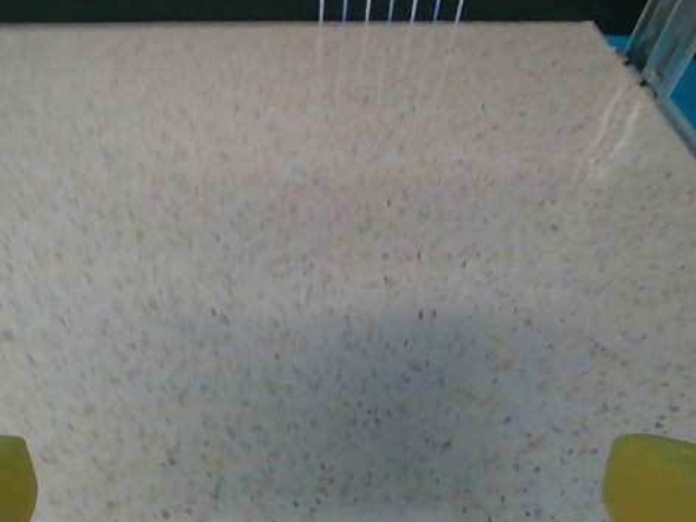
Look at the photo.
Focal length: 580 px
Depth check: is the spot at pixel (31, 186) in front of the spot at pixel (466, 381) from the camera's point of view? (Y/N) Answer: N
Depth check: is the spot at pixel (328, 236) in front of the spot at pixel (78, 68) from the camera's point of view? (Y/N) Answer: Y
Let me know the depth of the spot at pixel (381, 328). Tell me briefly. Answer: The camera is 27.6 centimetres from the spot at pixel (381, 328).
Estimate the distance that separates the spot at pixel (328, 236) and the spot at pixel (78, 68). Tell me briefly. Answer: Roughly 23.4 centimetres.
From the camera, how far is the spot at pixel (96, 342)? Tell me briefly. Answer: Around 25.7 centimetres.
Let me know the depth of the spot at pixel (115, 331). Tell me briefly. Answer: 26.2 centimetres from the camera.
